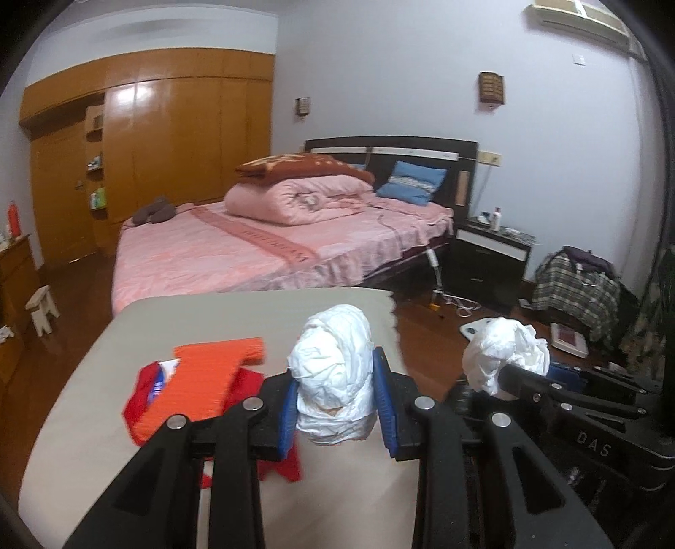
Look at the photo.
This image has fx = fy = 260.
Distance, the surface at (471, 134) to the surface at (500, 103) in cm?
35.9 centimetres.
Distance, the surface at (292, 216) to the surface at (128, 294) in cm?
78.4 centimetres.
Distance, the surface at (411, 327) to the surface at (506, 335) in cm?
118.2 centimetres.
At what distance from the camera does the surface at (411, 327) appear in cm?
126.8 centimetres.
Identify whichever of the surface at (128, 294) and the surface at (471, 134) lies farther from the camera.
The surface at (471, 134).
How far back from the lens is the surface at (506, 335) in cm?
13.1 centimetres.
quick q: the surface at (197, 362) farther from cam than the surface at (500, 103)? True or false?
False.
